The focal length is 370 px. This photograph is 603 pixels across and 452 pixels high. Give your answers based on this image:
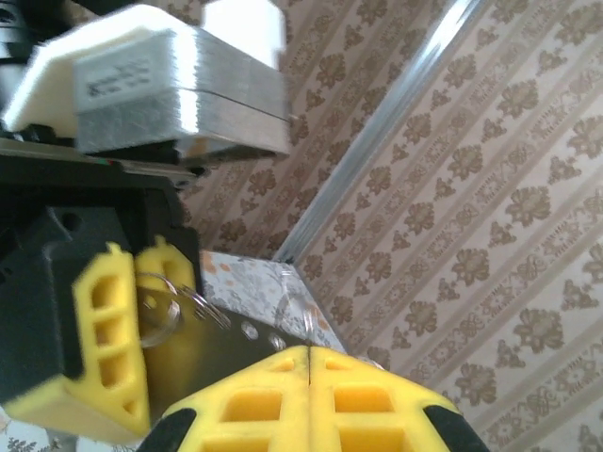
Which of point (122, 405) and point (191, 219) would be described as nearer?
point (122, 405)

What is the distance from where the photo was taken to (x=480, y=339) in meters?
0.610

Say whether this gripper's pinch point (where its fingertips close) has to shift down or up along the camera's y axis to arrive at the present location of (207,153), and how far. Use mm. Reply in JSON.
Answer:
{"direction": "up", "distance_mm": 53}

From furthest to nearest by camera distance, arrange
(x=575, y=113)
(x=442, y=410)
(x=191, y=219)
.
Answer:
(x=191, y=219) → (x=575, y=113) → (x=442, y=410)

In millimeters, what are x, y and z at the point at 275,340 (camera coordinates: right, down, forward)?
(-9, 34, 110)

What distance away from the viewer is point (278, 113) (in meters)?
0.098

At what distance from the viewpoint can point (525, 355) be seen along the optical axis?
55.8 cm

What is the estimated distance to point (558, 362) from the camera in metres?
0.527

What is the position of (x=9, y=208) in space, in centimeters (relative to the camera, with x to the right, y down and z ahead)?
(-8.2, -0.5, 10.2)

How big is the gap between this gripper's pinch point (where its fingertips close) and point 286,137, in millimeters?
61

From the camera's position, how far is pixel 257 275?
0.791m

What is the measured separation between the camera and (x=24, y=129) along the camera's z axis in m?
0.107

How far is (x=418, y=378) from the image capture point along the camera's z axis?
67.2 centimetres

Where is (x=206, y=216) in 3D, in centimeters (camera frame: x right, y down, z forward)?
(-21.1, -2.1, 79.9)

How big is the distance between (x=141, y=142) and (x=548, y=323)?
25.07 inches

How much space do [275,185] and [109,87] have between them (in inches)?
29.63

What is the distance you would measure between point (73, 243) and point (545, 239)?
643 mm

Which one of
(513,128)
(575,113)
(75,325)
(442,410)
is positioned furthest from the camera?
(513,128)

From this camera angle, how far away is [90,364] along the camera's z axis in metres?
0.103

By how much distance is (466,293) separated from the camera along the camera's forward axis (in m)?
0.642

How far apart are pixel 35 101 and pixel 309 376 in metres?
0.102

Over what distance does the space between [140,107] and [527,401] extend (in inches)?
26.00

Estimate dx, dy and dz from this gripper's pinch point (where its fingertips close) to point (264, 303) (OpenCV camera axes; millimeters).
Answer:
(-80, 118, 632)

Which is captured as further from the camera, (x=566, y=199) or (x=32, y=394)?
(x=566, y=199)

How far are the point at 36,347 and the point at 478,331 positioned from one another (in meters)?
0.648

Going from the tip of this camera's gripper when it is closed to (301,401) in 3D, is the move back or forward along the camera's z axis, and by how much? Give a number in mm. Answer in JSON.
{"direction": "back", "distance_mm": 28}
